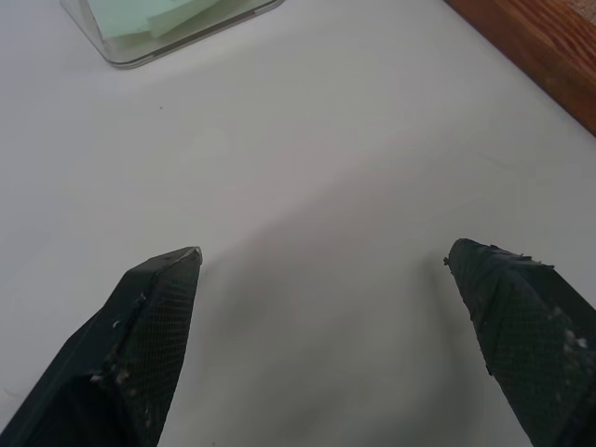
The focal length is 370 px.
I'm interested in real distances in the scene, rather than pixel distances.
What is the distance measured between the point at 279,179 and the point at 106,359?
0.292 feet

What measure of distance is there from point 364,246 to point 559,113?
0.093m

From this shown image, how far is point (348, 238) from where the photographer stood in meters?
0.122

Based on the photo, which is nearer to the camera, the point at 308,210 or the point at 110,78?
the point at 308,210

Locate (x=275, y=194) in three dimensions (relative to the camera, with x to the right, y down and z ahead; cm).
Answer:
(-0.8, -1.1, 13.1)

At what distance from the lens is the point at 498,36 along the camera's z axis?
0.145 metres

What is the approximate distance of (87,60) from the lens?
169 millimetres

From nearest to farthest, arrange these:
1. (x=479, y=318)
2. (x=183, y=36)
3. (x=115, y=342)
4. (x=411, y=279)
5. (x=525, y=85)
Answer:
(x=115, y=342)
(x=479, y=318)
(x=411, y=279)
(x=525, y=85)
(x=183, y=36)

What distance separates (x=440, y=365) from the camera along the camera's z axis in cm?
10.0

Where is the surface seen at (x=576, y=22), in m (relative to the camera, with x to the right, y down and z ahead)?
(0.105, -0.077, 0.136)

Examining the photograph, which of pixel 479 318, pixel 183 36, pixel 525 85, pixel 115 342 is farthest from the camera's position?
pixel 183 36

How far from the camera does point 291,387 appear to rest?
0.326ft

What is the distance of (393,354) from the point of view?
0.104 metres

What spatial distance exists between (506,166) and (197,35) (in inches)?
5.54

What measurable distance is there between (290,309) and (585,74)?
0.431 ft

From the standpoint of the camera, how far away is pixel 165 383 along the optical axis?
74 mm

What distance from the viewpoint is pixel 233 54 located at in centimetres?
16.4

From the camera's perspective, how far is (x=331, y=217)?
0.414 ft

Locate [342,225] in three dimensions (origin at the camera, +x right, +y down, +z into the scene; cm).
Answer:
(1.5, 0.0, 12.5)

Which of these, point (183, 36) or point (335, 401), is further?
point (183, 36)

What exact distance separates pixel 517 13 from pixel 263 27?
4.20 inches

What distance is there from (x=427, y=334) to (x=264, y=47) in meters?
0.136

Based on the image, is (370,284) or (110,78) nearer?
(370,284)
